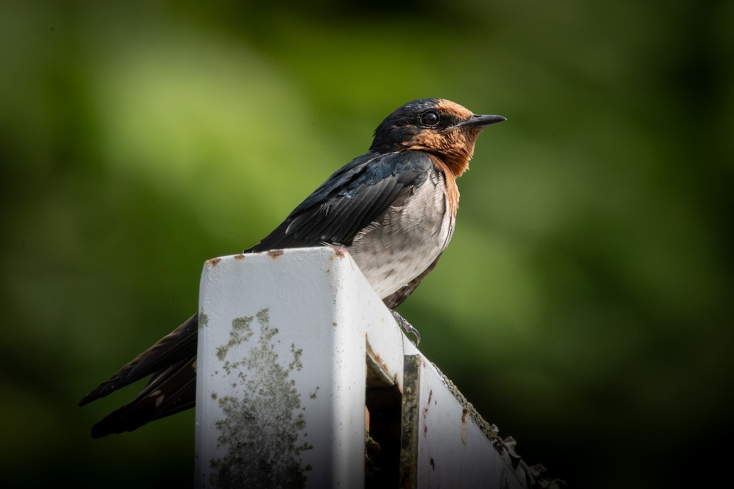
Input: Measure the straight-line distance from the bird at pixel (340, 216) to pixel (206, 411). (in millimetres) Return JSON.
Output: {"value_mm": 143}
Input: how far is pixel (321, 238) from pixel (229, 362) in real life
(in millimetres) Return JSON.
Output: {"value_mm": 134}
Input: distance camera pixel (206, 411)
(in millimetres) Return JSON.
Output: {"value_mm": 232}
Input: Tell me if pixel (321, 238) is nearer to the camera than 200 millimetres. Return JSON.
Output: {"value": false}
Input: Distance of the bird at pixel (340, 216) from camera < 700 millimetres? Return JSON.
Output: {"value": true}
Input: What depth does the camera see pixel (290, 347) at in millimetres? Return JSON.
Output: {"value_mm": 233}
